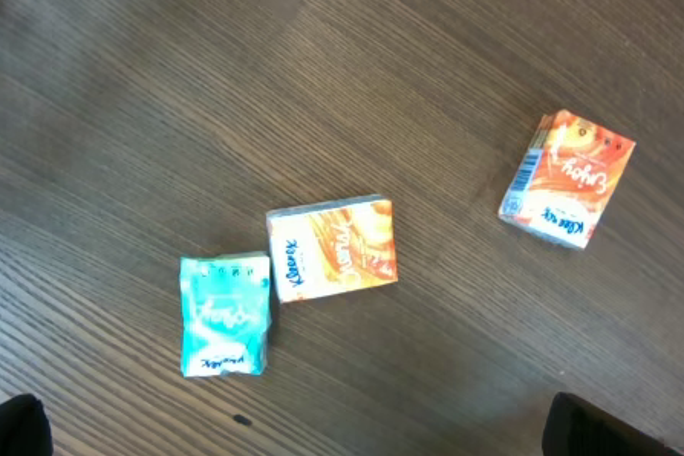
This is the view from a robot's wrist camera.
From the camera's view, the space between the barcode at pixel [530, 162] and the packet at pixel [227, 280] lies on which side of the packet at pixel [227, 280], left or right?
Answer:
right
If the photo is rotated 180 degrees, on which side of the barcode at pixel [530, 162] does the packet at pixel [227, 280] appear, left or right?
Answer:
right
